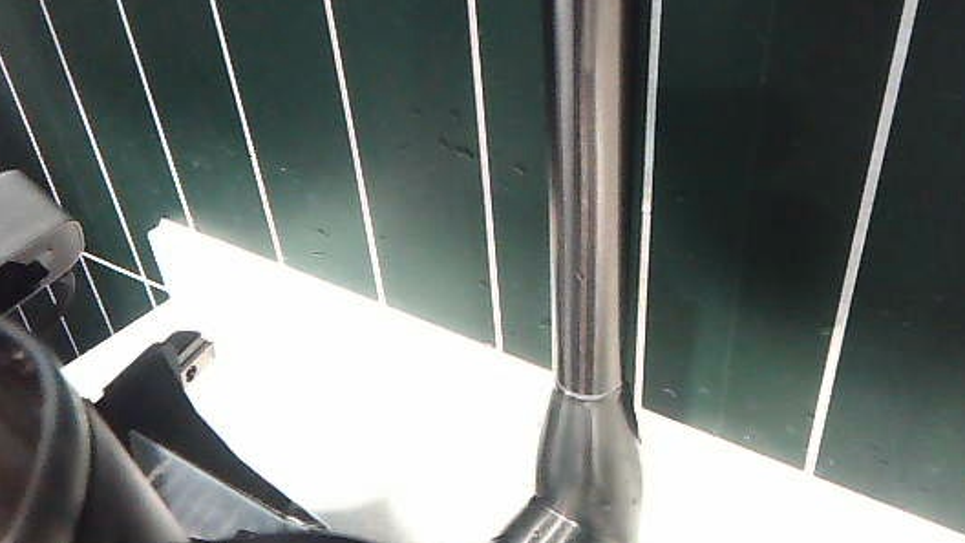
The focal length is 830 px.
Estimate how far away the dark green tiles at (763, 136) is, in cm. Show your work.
Actual size ~ 7.1 cm
Endpoints: (659, 118), (868, 154)
Size in the image = sqrt((868 - 659)**2 + (154 - 118)**2) = 212 px
Depth = focal length * actual size / size in the image = 830 * 7.1 / 212 = 27.8 cm
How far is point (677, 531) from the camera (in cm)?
39.4
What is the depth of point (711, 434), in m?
0.369
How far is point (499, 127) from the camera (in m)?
0.341
